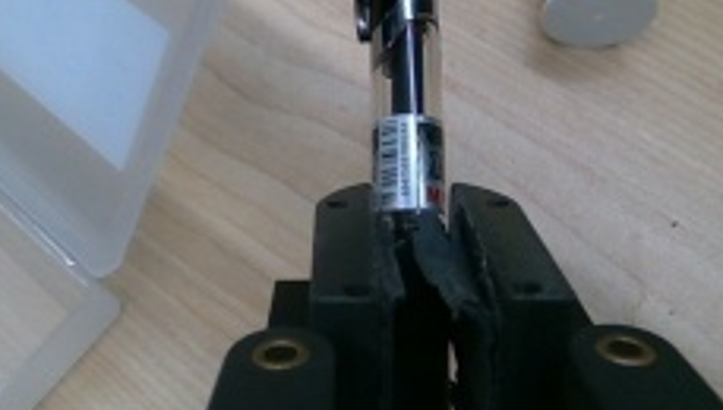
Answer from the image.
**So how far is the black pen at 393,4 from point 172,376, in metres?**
Approximately 0.101 metres

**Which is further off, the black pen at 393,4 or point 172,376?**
Point 172,376

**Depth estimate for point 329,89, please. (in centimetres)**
Approximately 17.9 centimetres

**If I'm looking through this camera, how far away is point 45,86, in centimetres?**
Approximately 14.2 centimetres

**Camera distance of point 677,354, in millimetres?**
Approximately 71 millimetres

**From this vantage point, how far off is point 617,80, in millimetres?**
Approximately 177 millimetres

